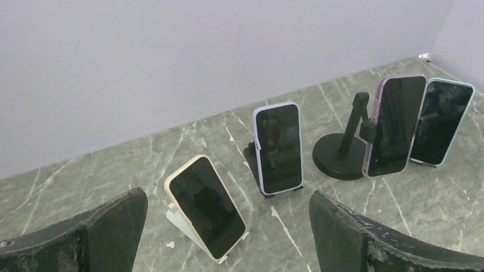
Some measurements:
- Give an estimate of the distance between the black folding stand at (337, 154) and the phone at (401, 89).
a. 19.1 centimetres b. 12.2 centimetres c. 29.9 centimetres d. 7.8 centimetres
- a. 19.1 centimetres
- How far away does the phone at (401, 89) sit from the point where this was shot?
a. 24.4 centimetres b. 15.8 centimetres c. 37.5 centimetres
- c. 37.5 centimetres
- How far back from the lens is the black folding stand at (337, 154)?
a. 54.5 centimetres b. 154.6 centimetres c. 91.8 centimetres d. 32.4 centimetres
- a. 54.5 centimetres
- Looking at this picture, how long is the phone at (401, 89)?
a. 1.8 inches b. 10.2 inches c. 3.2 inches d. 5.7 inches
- d. 5.7 inches
